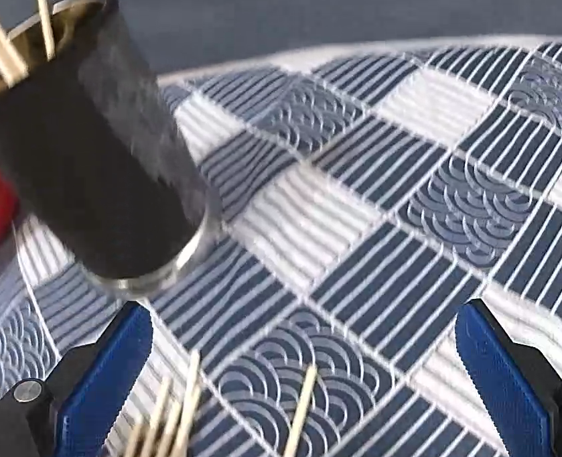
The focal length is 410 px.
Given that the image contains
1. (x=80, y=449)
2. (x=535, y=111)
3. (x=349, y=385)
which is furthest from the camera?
(x=535, y=111)

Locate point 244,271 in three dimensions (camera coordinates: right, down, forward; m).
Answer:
(-0.023, 0.027, 0.256)

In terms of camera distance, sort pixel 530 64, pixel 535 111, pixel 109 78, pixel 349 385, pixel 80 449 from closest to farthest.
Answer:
pixel 80 449
pixel 109 78
pixel 349 385
pixel 535 111
pixel 530 64

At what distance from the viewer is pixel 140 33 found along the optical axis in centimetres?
36.1

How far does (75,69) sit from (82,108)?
18 mm

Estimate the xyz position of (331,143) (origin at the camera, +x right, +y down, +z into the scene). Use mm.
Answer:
(38, -65, 308)

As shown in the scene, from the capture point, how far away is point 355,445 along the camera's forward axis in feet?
0.602

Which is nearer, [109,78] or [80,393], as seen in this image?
[80,393]

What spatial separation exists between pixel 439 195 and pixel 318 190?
0.268 ft

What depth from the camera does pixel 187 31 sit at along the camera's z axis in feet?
1.173

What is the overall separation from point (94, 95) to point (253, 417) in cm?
17.6

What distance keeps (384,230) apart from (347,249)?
26 millimetres

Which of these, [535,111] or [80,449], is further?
[535,111]

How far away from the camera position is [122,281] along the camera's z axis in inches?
10.08

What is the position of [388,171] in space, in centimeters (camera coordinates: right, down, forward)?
(7.4, -3.9, 27.7)

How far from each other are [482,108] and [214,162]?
0.219m

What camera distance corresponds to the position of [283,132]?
0.319 meters

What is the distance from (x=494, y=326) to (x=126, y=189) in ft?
0.586

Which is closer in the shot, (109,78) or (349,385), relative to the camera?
(109,78)

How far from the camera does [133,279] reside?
255mm

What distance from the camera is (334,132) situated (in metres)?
0.312

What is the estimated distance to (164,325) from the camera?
0.806 feet

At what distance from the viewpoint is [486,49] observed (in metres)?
0.321
